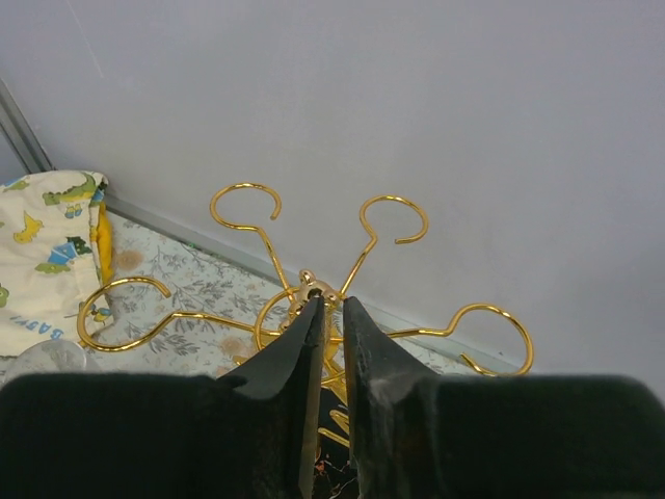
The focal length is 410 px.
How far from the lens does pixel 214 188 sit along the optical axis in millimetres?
575

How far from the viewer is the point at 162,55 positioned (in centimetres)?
43.9

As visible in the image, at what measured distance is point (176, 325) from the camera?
552 millimetres

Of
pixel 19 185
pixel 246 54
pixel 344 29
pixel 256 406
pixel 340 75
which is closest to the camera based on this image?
pixel 256 406

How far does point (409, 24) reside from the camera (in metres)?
0.32

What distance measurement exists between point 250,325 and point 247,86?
306 mm

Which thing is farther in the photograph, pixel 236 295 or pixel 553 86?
pixel 236 295

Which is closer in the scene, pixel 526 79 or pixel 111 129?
pixel 526 79

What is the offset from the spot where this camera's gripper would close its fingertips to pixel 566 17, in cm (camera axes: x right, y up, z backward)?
(15.7, 17.9, -12.3)

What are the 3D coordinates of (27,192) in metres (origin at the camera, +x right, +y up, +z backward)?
(-0.474, 0.094, -0.617)

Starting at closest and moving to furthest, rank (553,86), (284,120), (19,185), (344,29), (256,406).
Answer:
(256,406)
(553,86)
(344,29)
(284,120)
(19,185)

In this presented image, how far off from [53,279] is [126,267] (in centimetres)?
9.8

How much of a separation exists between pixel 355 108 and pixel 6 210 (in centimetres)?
54.8

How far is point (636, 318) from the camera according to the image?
0.43 metres

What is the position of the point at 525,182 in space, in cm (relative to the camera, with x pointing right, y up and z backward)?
(17.4, 6.6, -37.2)

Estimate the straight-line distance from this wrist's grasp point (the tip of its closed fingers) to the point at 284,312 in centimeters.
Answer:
44.4

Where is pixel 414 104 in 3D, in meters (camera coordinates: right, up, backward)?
(0.070, 0.134, -0.362)

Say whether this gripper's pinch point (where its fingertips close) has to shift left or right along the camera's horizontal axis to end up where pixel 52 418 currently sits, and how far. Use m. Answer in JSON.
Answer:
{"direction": "left", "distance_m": 0.022}

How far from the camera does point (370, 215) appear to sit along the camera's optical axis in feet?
1.59

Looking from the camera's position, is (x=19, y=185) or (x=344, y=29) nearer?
(x=344, y=29)

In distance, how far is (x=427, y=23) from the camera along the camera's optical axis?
1.020ft

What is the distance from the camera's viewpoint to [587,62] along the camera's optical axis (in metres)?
0.29

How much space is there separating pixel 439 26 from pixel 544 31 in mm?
75

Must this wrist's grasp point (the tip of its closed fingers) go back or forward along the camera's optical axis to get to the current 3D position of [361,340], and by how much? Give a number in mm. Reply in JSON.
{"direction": "back", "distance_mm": 48}

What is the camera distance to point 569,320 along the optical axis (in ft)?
1.56

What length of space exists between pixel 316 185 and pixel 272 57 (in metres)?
0.15

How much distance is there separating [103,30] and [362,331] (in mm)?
511
